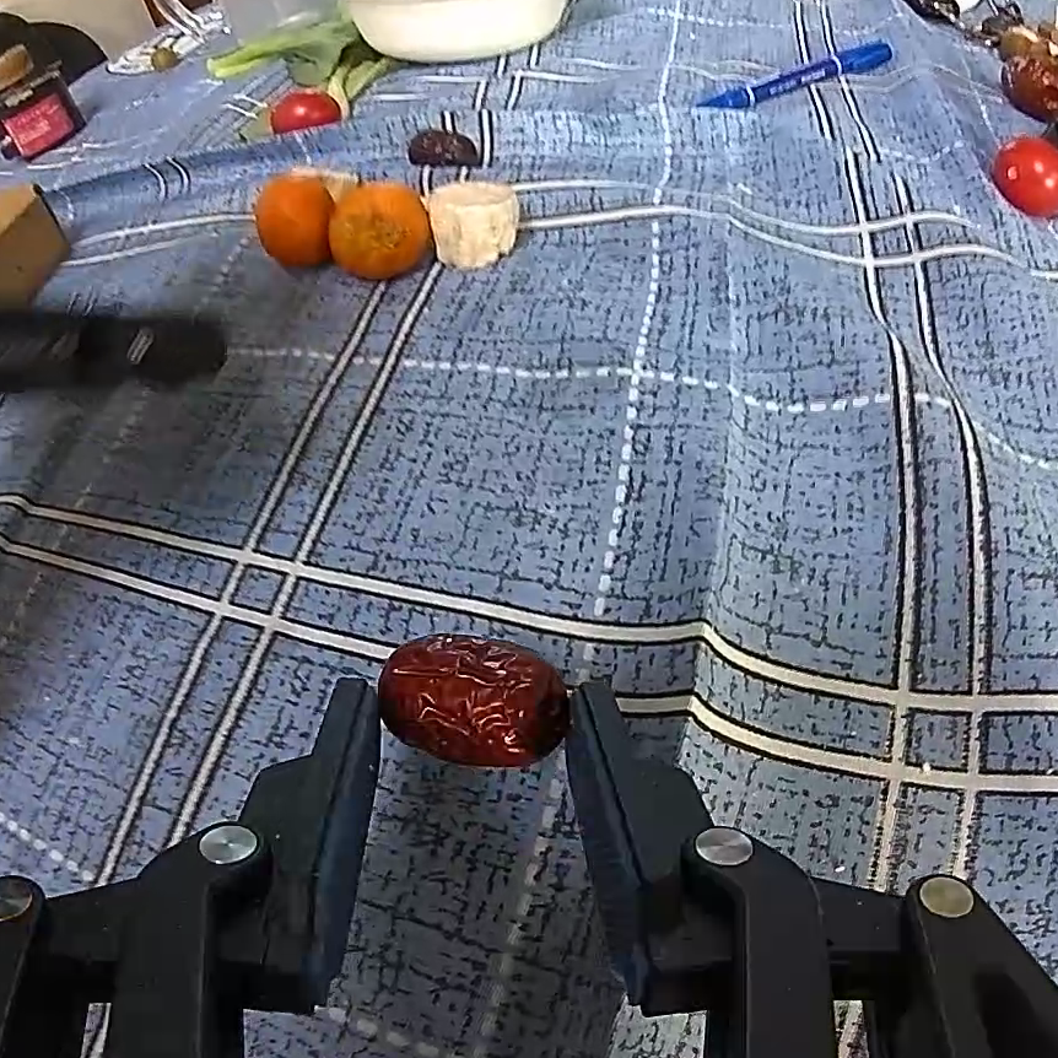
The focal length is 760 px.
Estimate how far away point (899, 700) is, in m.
0.122
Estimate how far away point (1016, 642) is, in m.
0.119
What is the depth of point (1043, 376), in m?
0.154
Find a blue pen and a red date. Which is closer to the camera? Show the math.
Blue pen: at (861, 59), depth: about 27.8 cm
Red date: at (465, 701), depth: about 11.2 cm
Depths: 11.2 < 27.8
Answer: red date
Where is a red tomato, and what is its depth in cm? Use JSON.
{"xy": [1031, 176], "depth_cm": 18.5}
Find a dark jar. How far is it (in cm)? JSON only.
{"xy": [36, 108], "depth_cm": 44.0}
